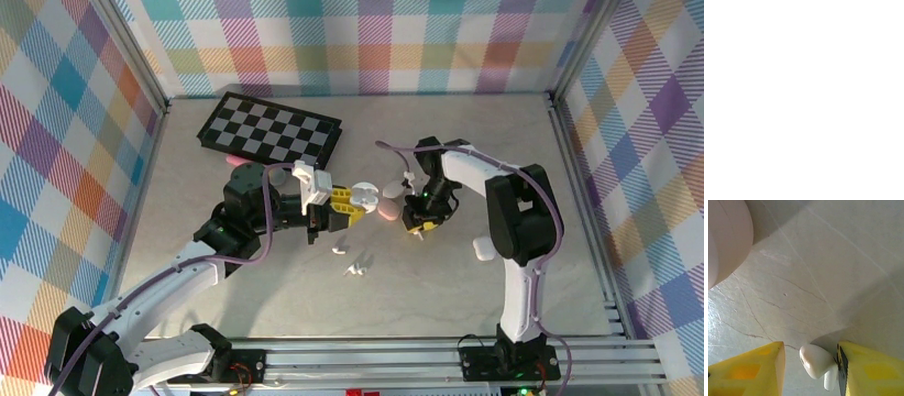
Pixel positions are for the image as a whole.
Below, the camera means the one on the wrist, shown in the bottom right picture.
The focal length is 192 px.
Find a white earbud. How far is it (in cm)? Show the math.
Pixel: (817, 361)
Edge pixels: (810, 376), (829, 352)
Span in the image = √((829 − 810)² + (376 − 352)²) = 31 px
Physical span ≈ 1.4 cm
Distance from the camera = focal length × physical span ÷ span in the image = 192 × 1.4 ÷ 31 = 8.7 cm
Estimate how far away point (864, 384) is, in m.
0.056
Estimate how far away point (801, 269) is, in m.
0.075
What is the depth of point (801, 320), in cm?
8.9
